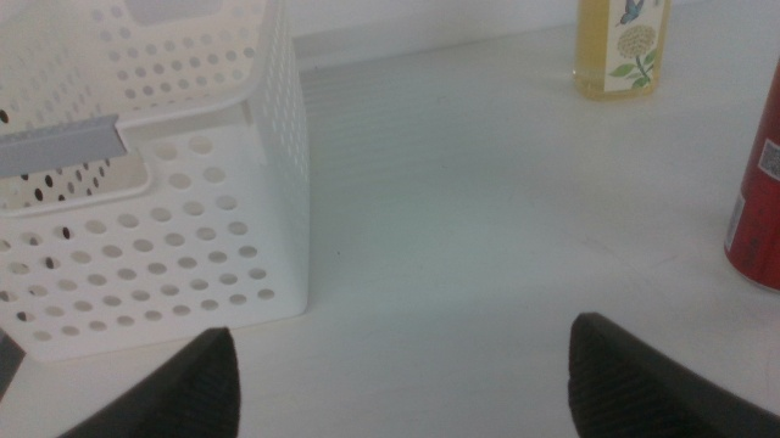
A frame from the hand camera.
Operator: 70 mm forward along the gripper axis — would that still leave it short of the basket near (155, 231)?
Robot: yep
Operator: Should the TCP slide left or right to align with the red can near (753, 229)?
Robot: right
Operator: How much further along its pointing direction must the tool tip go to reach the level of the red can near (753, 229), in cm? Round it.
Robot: ~15 cm
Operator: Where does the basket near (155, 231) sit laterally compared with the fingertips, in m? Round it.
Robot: left: 0.11 m
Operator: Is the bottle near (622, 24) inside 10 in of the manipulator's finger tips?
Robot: nope
